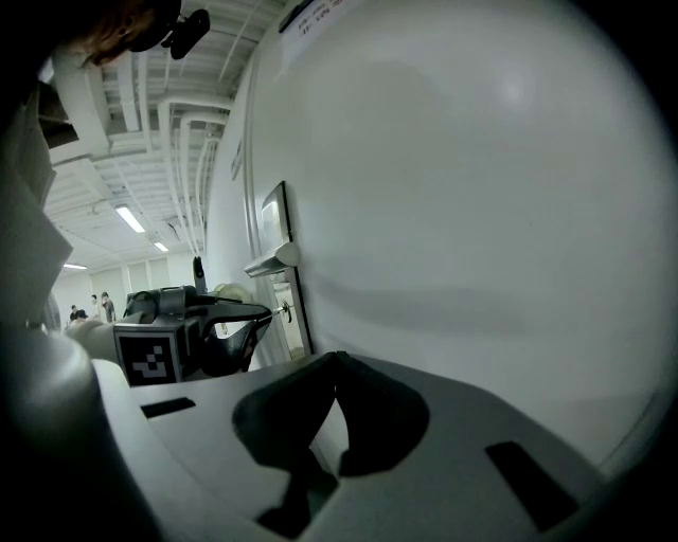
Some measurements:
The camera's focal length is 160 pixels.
checking depth order, the point at [214, 181] or the point at [341, 154] nearer the camera?
the point at [341, 154]
checking depth order, the point at [325, 292] or the point at [215, 212] nearer the camera?
the point at [325, 292]
checking depth order, the point at [375, 235] or the point at [304, 209] nearer the camera?
the point at [375, 235]
What's the 3D distance the point at [214, 181] to the point at [215, 212]? Give it in cm.
27.2 centimeters
